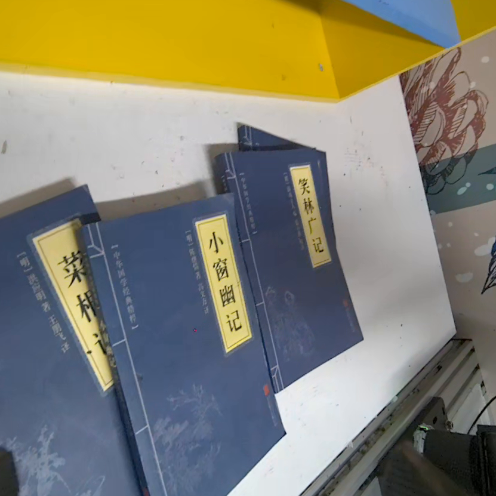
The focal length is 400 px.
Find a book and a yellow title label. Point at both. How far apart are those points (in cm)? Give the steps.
Book: pixel (168, 267), depth ≈ 26.8 cm
Yellow title label: pixel (299, 173), depth ≈ 39.0 cm
Gap across the image ≈ 14.0 cm
Depth gap = 39.0 - 26.8 = 12.2 cm
Straight-line distance = √(gap across the image² + depth gap²) = √(14.0² + 12.2²) = 18.6 cm
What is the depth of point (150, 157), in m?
0.302
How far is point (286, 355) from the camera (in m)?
0.337
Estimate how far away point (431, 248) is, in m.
0.663
